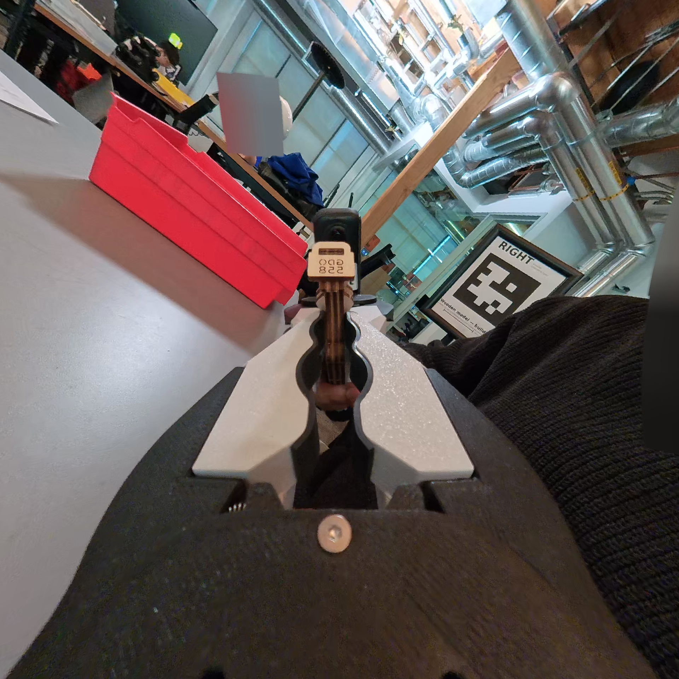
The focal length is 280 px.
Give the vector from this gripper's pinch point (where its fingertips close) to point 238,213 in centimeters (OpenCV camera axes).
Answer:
(-13.2, -15.0, 22.0)

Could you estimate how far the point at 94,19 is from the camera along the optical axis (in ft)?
7.696

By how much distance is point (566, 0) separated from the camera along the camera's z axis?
1966 millimetres

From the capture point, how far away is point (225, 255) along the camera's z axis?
401 mm

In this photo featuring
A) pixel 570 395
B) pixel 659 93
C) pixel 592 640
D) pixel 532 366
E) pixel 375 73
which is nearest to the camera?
pixel 592 640

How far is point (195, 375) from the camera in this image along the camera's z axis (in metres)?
0.236

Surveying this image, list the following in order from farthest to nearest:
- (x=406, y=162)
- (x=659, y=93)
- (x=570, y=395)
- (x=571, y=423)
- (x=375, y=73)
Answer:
(x=406, y=162) > (x=375, y=73) > (x=659, y=93) > (x=570, y=395) > (x=571, y=423)

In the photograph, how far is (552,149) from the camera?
220.0 centimetres

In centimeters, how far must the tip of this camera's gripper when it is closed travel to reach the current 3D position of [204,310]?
22.8

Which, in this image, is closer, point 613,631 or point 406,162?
point 613,631

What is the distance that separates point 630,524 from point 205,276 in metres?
0.451

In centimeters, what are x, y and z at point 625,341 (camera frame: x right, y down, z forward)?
(24.9, 0.2, 24.8)

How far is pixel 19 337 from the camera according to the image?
0.525 ft

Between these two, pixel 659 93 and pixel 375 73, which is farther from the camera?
pixel 375 73

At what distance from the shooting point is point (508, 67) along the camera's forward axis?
231.9 centimetres

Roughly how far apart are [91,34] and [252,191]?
1868 mm

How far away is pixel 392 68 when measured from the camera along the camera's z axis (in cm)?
355.2

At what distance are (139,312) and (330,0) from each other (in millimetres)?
5210

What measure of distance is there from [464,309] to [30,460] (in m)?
0.840

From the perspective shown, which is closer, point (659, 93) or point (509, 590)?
point (509, 590)

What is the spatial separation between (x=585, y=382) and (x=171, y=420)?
0.315 metres

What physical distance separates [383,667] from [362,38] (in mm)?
5147

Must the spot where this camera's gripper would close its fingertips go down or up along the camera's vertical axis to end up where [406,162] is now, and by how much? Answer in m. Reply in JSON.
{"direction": "up", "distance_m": 3.057}

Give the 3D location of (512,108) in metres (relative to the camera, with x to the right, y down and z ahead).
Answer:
(1.331, -1.774, 2.187)

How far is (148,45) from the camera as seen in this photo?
2604 mm

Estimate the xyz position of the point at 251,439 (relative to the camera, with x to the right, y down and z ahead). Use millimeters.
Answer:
(-22, 25, 71)

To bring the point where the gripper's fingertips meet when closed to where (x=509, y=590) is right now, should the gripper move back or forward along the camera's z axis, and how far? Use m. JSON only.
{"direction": "back", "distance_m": 0.109}
